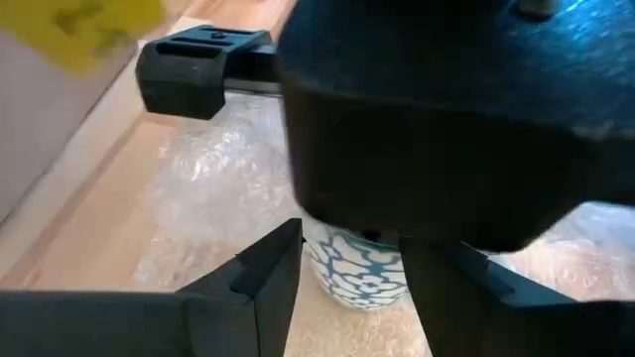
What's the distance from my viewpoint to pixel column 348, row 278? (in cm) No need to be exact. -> Pixel column 348, row 278 appears at a camera distance of 15 centimetres.
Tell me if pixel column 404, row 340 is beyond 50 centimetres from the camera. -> No
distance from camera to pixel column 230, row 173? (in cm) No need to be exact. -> From where the picture was taken, pixel column 230, row 173 is about 26 centimetres away.
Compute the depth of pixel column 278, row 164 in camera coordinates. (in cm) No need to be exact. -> Pixel column 278, row 164 sits 26 centimetres from the camera.
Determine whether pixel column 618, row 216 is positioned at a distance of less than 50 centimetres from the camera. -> Yes
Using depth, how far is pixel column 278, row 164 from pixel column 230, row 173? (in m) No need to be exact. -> The estimated distance from pixel column 230, row 173 to pixel column 278, row 164 is 0.04 metres.
